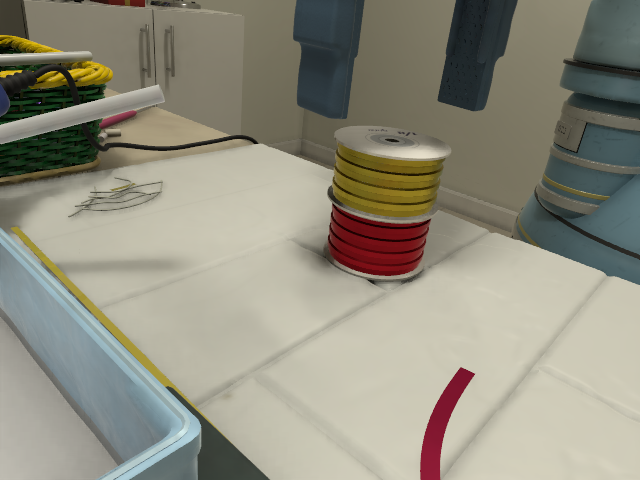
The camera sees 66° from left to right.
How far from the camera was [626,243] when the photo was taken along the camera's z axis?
2.397ft

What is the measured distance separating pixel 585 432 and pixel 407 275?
116 millimetres

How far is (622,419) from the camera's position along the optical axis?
191mm

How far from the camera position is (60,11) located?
1.44 m

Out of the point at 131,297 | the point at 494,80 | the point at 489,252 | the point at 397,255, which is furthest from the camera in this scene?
the point at 494,80

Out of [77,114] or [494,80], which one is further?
[494,80]

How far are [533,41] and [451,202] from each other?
2.629ft

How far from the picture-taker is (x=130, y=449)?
0.13 meters

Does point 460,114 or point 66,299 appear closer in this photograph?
point 66,299

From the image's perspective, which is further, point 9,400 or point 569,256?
point 569,256

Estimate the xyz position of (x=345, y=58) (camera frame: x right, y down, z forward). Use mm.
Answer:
(11, -76, 206)

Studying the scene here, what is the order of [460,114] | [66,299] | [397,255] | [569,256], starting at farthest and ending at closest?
[460,114] → [569,256] → [397,255] → [66,299]

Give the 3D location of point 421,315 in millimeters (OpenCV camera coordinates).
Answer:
(50, 37, 243)

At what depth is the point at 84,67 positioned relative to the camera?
1.210 ft

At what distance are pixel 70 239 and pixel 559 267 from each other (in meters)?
0.29

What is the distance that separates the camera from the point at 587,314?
0.849 feet

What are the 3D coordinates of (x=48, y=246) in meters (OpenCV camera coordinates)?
(-0.146, 0.004, 0.264)

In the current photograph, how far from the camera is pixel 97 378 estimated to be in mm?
137

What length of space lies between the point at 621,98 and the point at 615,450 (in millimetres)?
672

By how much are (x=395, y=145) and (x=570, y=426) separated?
0.15 metres

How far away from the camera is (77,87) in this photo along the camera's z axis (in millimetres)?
337

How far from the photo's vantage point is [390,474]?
0.519 ft

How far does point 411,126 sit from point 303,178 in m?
2.23
